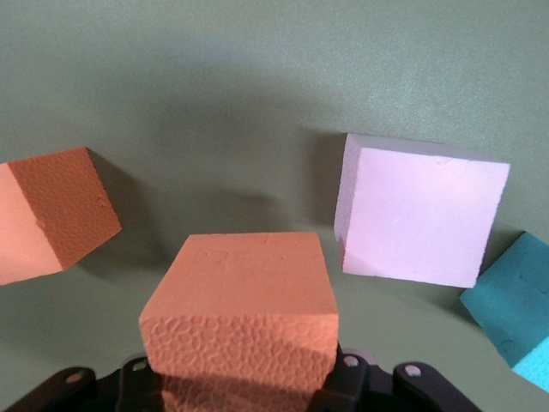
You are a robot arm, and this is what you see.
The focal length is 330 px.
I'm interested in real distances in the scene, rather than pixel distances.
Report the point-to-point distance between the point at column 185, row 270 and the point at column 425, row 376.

About 8.5 centimeters.

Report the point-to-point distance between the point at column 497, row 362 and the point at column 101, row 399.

About 25.1 centimeters.

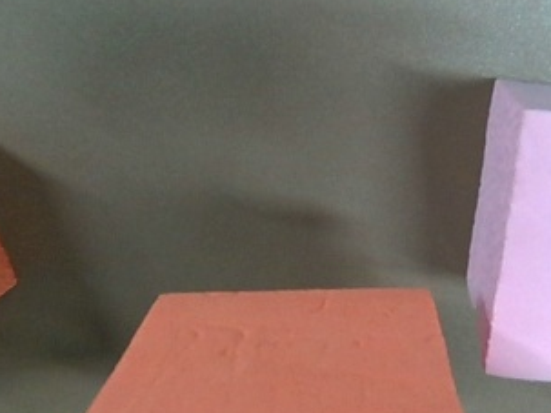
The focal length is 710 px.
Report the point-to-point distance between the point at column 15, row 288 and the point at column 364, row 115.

About 12.6 centimeters.

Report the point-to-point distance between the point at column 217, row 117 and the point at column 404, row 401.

About 11.9 centimeters.

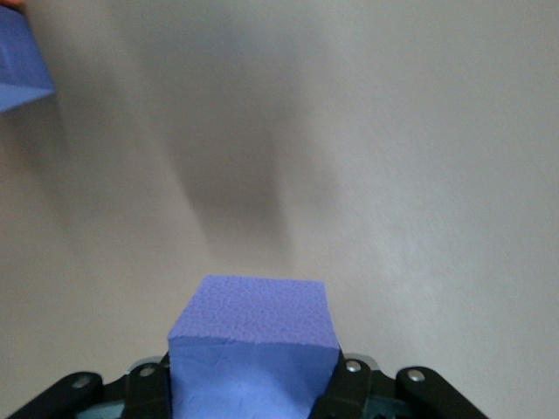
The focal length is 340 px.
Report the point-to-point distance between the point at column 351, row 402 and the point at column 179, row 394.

About 5.5 centimeters.

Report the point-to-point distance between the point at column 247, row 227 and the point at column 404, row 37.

About 18.1 centimeters.

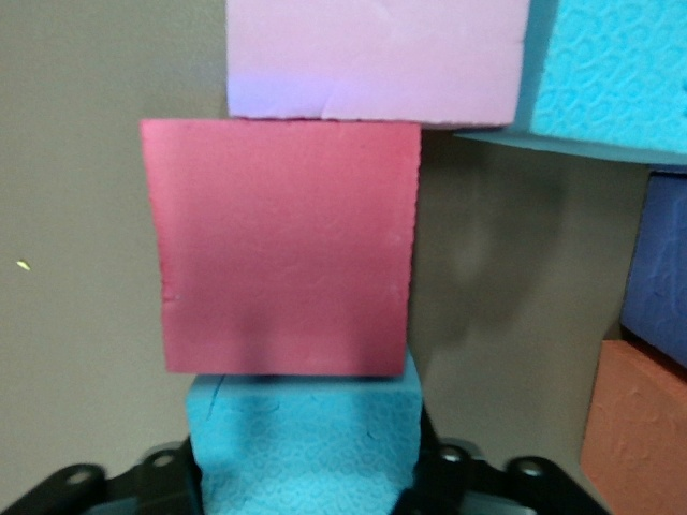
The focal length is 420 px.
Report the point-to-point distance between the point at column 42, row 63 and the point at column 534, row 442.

About 23.8 centimeters.

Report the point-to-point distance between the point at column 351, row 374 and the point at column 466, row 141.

About 9.2 centimeters.

